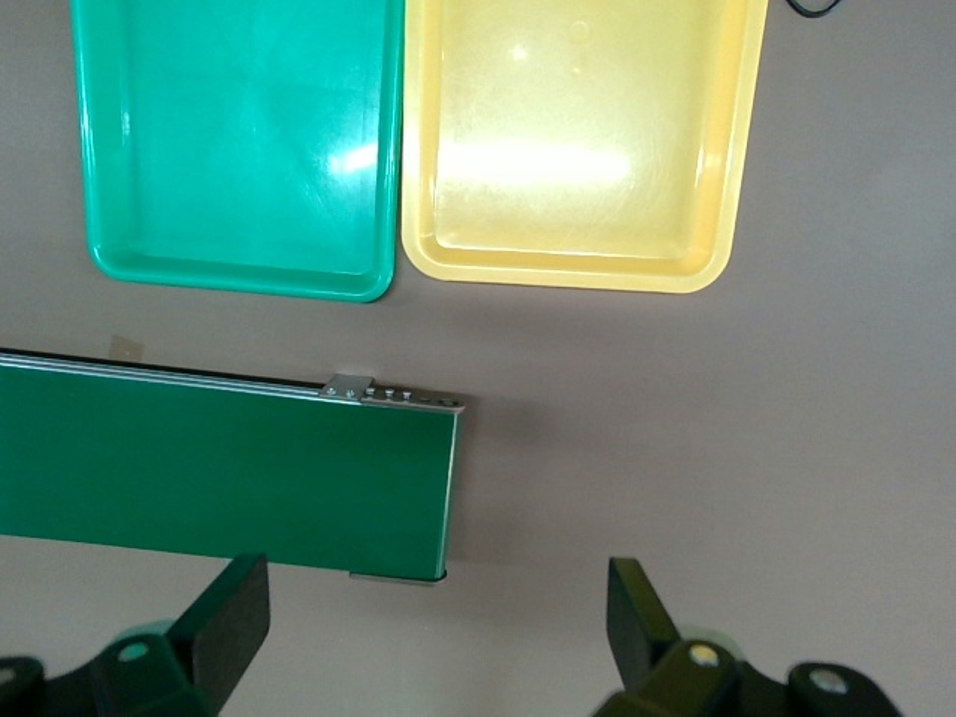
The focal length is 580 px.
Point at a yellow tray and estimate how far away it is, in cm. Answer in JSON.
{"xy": [575, 127], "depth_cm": 46.7}
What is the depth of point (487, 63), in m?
0.46
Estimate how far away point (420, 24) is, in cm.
42.6
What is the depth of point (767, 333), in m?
0.50
